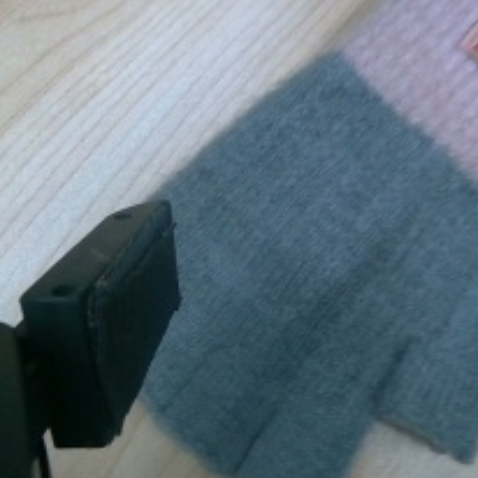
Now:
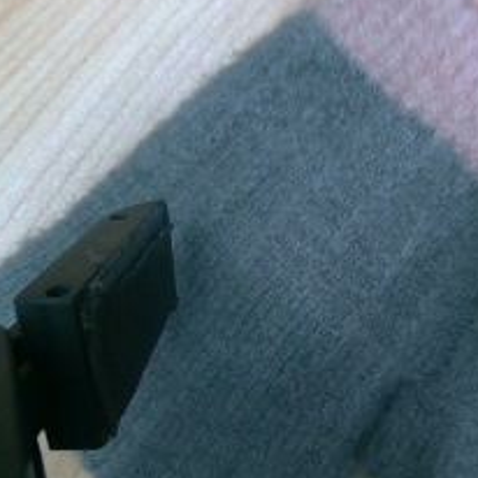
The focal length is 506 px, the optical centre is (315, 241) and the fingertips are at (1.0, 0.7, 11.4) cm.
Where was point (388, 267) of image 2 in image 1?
[399, 245]
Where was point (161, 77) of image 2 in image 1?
[210, 102]
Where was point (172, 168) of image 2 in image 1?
[230, 168]
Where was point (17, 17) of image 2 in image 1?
[96, 54]
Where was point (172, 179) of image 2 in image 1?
[229, 177]
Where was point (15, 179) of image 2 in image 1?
[91, 181]
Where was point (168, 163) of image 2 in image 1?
[226, 164]
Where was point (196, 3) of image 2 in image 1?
[239, 45]
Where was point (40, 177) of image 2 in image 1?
[111, 180]
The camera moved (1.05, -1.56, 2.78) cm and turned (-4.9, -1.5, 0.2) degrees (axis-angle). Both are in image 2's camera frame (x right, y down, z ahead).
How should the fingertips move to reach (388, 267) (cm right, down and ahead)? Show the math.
Same point in image 1: (399, 245)
Lens distortion: small
With the camera's turn undone = (399, 245) rotated by (4.9, 1.5, -0.2) degrees = (413, 201)
Disparity in y = 201 − 267 = -66 px
Pixels from centre = 201 − 241 = -40 px
Depth = (focal length × move down − pixels from centre × move ahead) / disparity = (506 × (-1.56) − (-40) × 2.78) / (-66) = (-789.36 − (-111.2)) / (-66) = -678.16 / (-66) = 10.3 cm
Right of the camera = (x − centre x) × depth / focal length = (388 − 315) × 10.3 / 506 = 1.5 cm
Down from the camera = (y − centre y) × depth / focal length = (267 − 241) × 10.3 / 506 = 0.5 cm
Offset = (right, down, depth) − fingertips = (1.5, 0.5, 10.3) − (1.0, 0.7, 11.4) = (0.5, -0.2, -1.1) cm
Is that point where the fingertips would close? yes
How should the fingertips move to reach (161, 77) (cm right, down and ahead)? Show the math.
Same point in image 1: (210, 102)
Lens distortion: small
With the camera's turn undone = (210, 102) rotated by (4.9, 1.5, -0.2) degrees = (220, 55)
Disparity in x = 220 − 161 = 59 px
Pixels from centre = 220 − 315 = -95 px
Depth = (focal length × move right − pixels from centre × move ahead) / disparity = (506 × 1.05 − (-95) × 2.78) / 59 = (531.3 − (-264.1)) / 59 = 795.4 / 59 = 13.5 cm
Right of the camera = (x − centre x) × depth / focal length = (161 − 315) × 13.5 / 506 = -4.1 cm
Down from the camera = (y − centre y) × depth / focal length = (77 − 241) × 13.5 / 506 = -4.4 cm
Offset = (right, down, depth) − fingertips = (-4.1, -4.4, 13.5) − (1.0, 0.7, 11.4) = (-5.1, -5.1, 2.1) cm
Is that point where the fingertips would close? no
